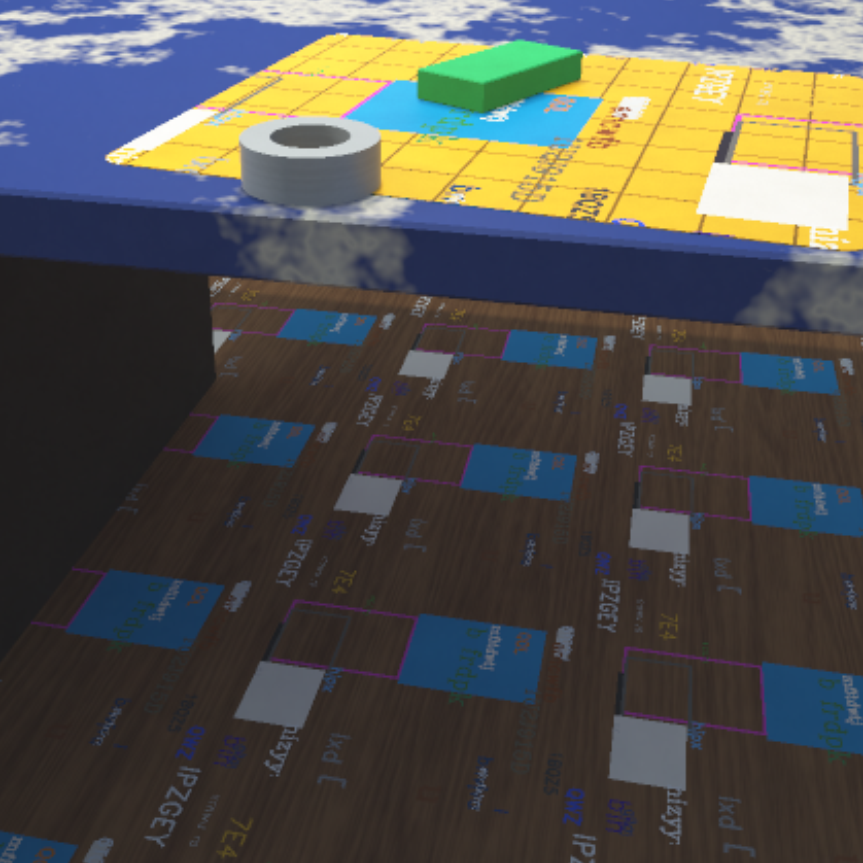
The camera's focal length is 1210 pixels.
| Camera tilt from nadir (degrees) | 59 deg |
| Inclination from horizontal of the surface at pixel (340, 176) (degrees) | 90 deg |
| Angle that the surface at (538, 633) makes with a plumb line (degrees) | 90 deg |
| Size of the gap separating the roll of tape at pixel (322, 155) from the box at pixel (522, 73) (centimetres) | 10 cm |
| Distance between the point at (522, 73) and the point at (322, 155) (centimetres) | 17 cm |
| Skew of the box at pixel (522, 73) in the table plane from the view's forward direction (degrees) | 38 deg |
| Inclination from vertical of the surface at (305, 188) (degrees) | 0 deg |
